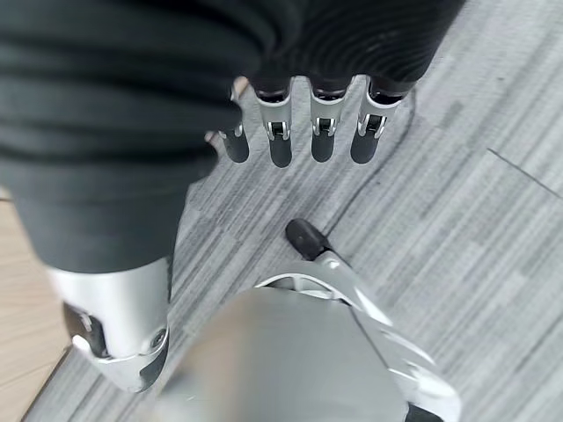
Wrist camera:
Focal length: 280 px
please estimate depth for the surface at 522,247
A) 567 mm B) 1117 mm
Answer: A) 567 mm
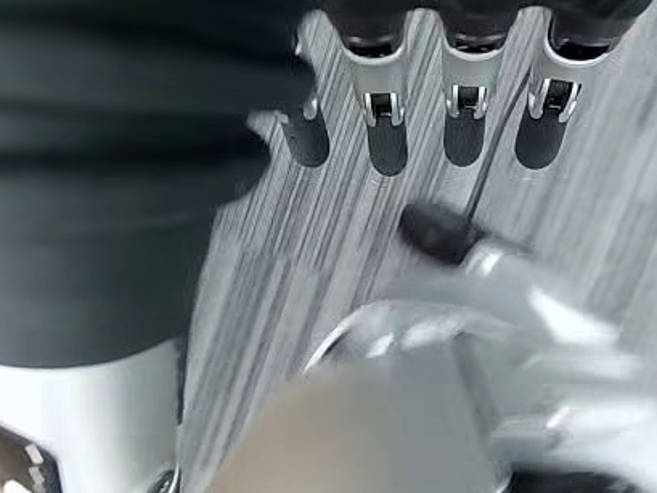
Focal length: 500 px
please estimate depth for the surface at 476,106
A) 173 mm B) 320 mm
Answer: A) 173 mm
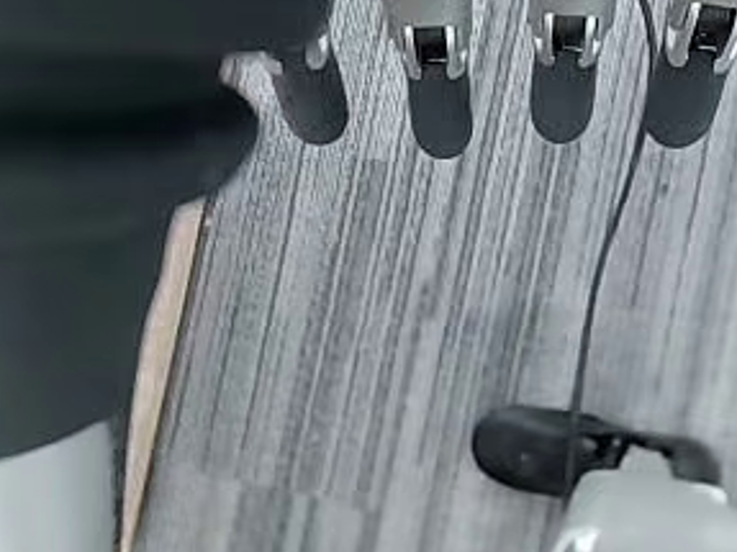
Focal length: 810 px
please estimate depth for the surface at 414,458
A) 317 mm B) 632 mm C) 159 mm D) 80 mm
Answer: B) 632 mm
